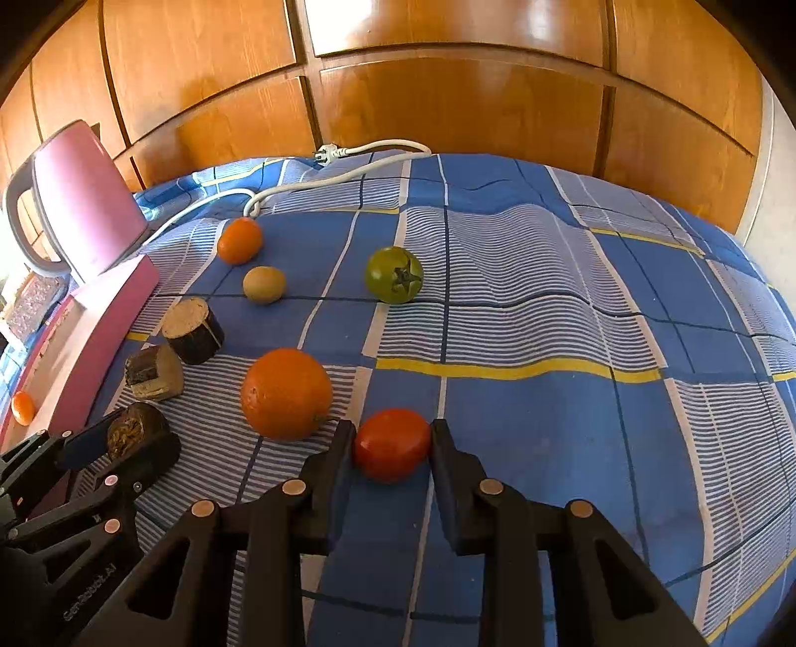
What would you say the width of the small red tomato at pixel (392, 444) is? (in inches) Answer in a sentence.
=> The width across the small red tomato at pixel (392, 444) works out to 1.1 inches.
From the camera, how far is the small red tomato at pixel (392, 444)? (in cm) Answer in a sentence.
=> The small red tomato at pixel (392, 444) is at a depth of 10.2 centimetres.
